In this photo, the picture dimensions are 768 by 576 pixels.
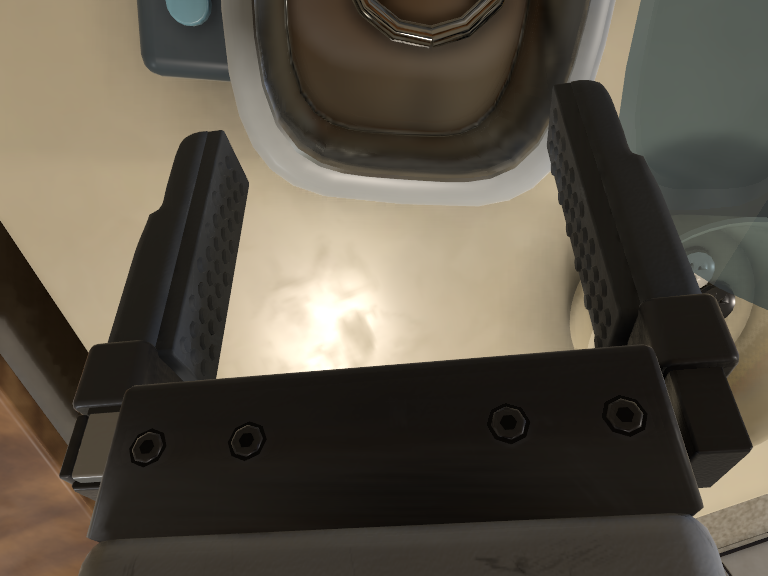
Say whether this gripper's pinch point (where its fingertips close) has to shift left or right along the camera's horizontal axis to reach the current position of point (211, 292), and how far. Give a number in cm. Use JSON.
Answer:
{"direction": "left", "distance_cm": 3.4}

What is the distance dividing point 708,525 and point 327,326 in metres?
1.541

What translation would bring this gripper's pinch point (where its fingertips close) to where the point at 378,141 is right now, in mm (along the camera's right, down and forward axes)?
(-3, -24, 99)

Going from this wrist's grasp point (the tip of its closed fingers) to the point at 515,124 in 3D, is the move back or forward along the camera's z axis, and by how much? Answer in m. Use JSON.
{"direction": "forward", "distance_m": 0.085}

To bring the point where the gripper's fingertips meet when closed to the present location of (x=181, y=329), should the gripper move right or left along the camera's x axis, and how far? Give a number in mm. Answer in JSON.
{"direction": "left", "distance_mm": 35}

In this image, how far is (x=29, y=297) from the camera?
37.1cm

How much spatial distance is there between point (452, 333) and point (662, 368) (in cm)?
25.7

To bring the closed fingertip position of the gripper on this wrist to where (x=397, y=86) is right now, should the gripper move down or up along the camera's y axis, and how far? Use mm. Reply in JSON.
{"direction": "up", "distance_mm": 48}

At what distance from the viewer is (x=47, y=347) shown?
0.370 m

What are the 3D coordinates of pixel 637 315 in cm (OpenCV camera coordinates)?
(3.7, 0.4, 8.4)

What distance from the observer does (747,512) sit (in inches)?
57.29

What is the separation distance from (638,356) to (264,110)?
149 mm

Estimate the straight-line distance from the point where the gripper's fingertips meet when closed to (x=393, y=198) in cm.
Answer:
7.2

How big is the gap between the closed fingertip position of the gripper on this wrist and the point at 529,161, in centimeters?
8.5

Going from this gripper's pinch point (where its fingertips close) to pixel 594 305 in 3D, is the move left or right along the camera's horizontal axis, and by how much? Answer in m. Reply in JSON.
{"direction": "right", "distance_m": 0.035}

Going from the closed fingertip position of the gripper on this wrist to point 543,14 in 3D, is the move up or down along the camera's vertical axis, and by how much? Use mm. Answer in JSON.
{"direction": "up", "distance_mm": 66}

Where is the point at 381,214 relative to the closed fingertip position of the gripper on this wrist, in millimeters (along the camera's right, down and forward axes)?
(-2, -6, 179)

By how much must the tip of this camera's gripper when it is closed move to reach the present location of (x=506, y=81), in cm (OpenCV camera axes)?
(4.9, -5.1, 10.7)

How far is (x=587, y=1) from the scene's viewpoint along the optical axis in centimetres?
17.5

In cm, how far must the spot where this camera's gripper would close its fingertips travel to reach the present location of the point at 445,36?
11.3
